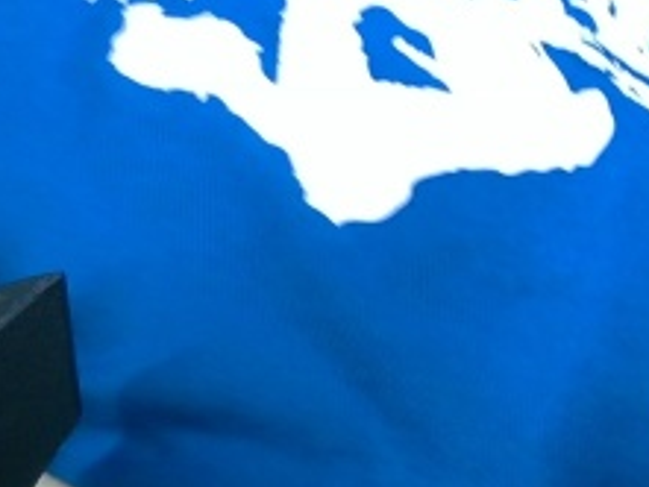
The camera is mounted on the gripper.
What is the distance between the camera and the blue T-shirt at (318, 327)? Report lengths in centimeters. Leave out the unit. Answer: 10.1
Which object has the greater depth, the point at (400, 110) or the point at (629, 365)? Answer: point at (400, 110)
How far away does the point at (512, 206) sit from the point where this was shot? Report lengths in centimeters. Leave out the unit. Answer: 11.7
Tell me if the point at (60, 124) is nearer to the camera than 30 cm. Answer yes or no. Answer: yes
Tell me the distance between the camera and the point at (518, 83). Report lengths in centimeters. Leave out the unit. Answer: 14.1
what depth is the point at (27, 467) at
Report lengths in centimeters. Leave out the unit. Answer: 7.1
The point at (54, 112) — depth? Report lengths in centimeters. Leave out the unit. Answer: 12.7
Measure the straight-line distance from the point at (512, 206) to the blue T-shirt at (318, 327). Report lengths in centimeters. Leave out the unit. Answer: 4.4
